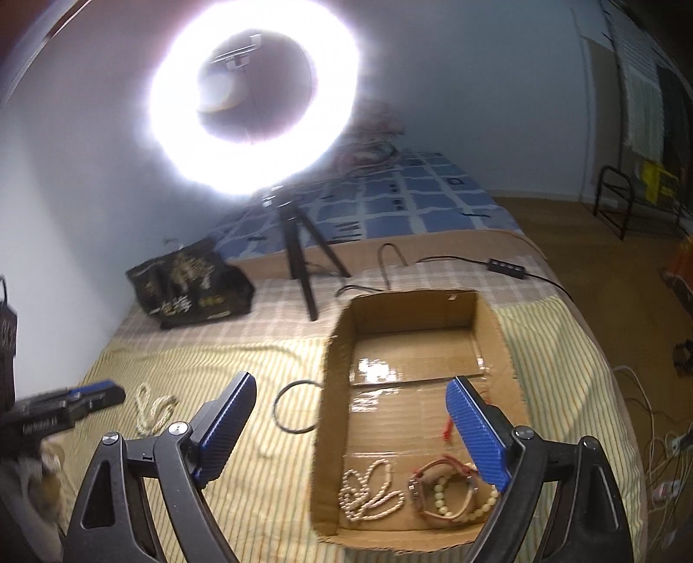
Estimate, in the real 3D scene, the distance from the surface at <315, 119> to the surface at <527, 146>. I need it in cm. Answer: 165.3
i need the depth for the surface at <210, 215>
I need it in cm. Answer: 92.9
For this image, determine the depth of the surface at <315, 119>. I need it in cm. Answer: 26.3
